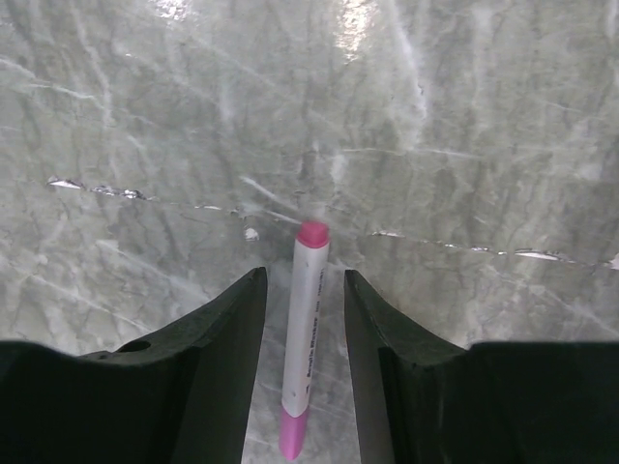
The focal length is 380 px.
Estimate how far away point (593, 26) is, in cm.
12.9
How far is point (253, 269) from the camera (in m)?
0.14
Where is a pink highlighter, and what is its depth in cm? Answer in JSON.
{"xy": [312, 239], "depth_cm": 14.3}
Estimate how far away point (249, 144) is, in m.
0.14
